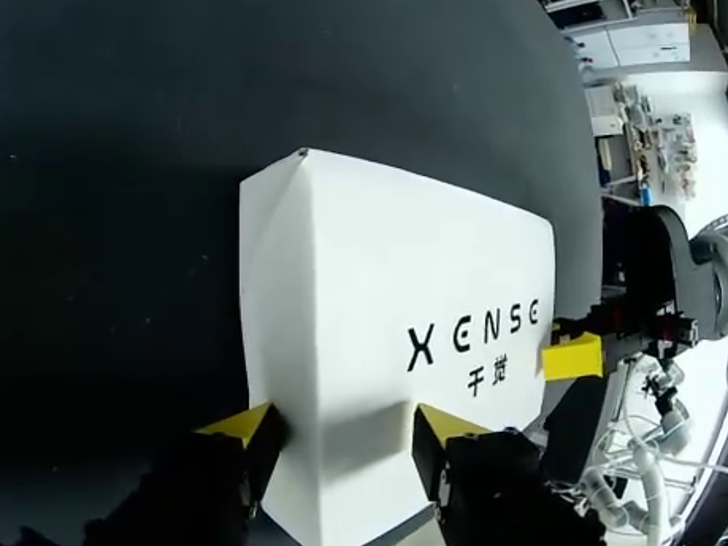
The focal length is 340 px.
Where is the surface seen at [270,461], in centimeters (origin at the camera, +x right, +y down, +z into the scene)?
(-2.9, 5.9, 9.0)

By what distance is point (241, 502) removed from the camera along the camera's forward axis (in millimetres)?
64

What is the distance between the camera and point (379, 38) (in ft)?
0.505

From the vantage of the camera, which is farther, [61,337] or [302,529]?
[302,529]

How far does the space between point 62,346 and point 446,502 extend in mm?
124

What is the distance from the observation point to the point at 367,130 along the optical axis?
0.150 metres

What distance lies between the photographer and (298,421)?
0.307 ft

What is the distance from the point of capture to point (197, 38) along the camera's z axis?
95mm

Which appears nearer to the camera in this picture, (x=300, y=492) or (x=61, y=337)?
(x=61, y=337)

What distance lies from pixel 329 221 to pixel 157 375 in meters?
0.078

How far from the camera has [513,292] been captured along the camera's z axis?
167 millimetres

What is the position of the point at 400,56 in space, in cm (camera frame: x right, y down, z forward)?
(2.3, -12.5, 16.4)

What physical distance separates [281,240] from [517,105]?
0.286 metres

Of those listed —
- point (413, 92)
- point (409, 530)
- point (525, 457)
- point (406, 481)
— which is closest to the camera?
point (525, 457)

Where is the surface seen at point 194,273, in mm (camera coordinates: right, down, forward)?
(-57, 0, 103)

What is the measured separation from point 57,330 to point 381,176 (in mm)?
117

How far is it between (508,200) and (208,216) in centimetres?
22.0

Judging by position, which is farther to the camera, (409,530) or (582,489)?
(582,489)

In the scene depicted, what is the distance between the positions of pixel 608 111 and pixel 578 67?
3293 millimetres

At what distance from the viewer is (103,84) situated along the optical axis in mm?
75

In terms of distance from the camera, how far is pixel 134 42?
0.079m

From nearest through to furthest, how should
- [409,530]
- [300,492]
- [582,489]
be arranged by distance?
[300,492], [409,530], [582,489]

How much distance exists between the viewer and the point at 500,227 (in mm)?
154
